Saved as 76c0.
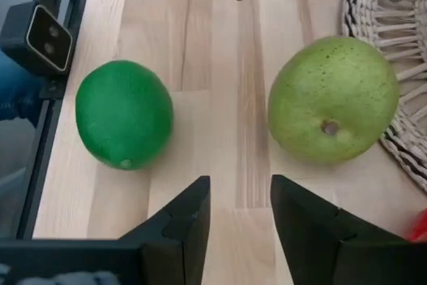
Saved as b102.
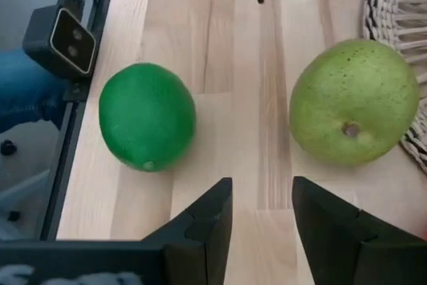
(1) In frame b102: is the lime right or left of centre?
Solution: left
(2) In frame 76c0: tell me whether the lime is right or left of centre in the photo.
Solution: left
